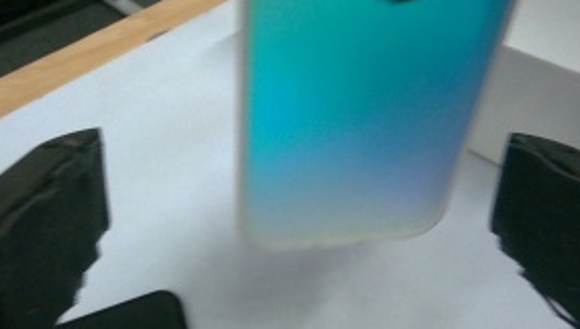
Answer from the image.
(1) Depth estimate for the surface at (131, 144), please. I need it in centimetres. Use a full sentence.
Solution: The distance between the lens and the surface at (131, 144) is 34.1 cm.
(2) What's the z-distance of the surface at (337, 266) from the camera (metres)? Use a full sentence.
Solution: Along the camera's viewing axis, the surface at (337, 266) is 0.271 m out.
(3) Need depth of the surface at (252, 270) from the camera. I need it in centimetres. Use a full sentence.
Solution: Relative to the camera, the surface at (252, 270) sits at a depth of 26.8 cm.
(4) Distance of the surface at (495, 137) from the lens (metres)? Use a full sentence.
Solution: Relative to the camera, the surface at (495, 137) sits at a depth of 0.308 m.
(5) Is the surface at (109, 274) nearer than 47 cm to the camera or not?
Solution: Yes
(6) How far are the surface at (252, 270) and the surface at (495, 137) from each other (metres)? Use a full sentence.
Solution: A straight line from the surface at (252, 270) to the surface at (495, 137) would be 0.184 m long.
